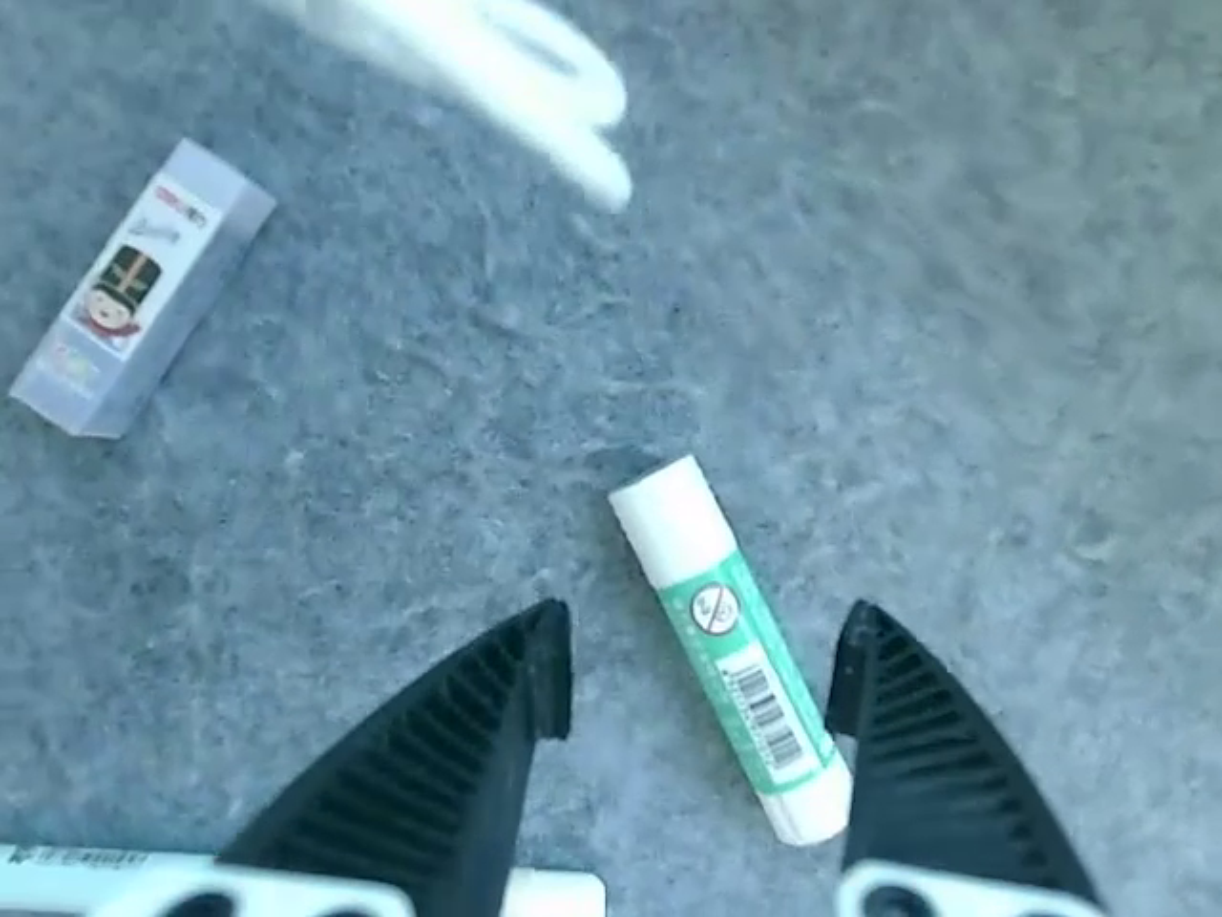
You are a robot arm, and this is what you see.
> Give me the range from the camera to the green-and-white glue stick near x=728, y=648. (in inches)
From where the picture was taken, the green-and-white glue stick near x=728, y=648 is about 7 inches away.
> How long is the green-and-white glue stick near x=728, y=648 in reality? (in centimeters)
The real-world length of the green-and-white glue stick near x=728, y=648 comes to approximately 8 centimeters.
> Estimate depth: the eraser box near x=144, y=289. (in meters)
The estimated depth of the eraser box near x=144, y=289 from the camera is 0.17 meters.
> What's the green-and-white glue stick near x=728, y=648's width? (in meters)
The breadth of the green-and-white glue stick near x=728, y=648 is about 0.02 meters.
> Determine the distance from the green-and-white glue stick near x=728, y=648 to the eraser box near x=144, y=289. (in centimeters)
The actual distance between the green-and-white glue stick near x=728, y=648 and the eraser box near x=144, y=289 is close to 13 centimeters.
